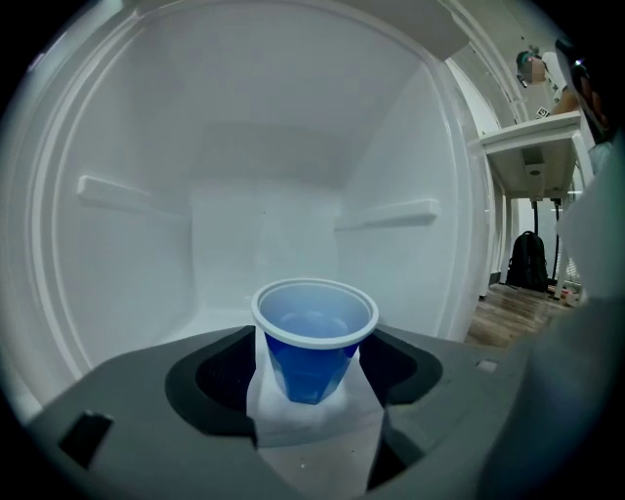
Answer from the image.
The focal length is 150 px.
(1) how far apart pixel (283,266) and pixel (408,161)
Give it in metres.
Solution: 0.177 metres
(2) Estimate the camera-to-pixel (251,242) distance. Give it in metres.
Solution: 0.182 metres
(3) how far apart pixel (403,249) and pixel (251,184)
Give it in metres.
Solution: 0.185 metres
